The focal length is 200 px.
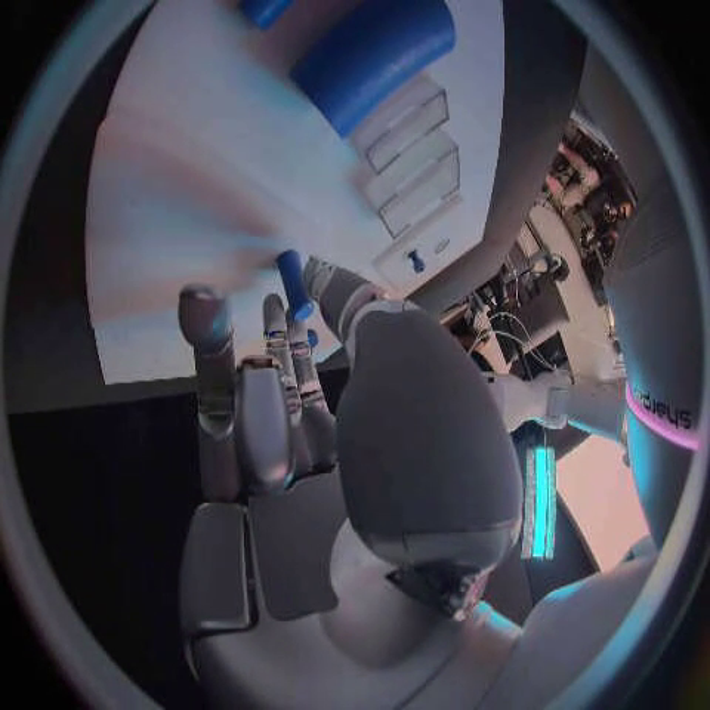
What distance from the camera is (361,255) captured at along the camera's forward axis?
0.603 ft

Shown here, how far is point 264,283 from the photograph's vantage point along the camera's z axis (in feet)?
0.49

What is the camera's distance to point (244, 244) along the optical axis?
11.0 centimetres

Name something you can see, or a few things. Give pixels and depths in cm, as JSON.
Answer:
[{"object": "peg", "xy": [295, 283], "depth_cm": 12.0}]

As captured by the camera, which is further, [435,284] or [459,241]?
[435,284]

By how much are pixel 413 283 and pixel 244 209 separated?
10.53 inches

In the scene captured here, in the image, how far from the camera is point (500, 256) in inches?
16.58

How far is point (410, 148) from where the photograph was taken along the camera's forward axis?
0.09 meters

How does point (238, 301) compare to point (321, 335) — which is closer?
point (238, 301)

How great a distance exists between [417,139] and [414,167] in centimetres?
1.7

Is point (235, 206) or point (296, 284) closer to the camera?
point (235, 206)

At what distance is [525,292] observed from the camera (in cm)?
112.8

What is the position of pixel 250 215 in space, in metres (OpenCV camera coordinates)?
(-0.058, -0.065, 0.097)

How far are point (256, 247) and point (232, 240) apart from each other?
1.8 centimetres

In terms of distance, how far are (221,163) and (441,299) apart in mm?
525

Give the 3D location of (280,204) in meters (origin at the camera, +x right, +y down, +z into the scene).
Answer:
(-0.041, -0.072, 0.102)

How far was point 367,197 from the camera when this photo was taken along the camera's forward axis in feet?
0.42

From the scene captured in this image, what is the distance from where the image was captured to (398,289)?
0.29 metres
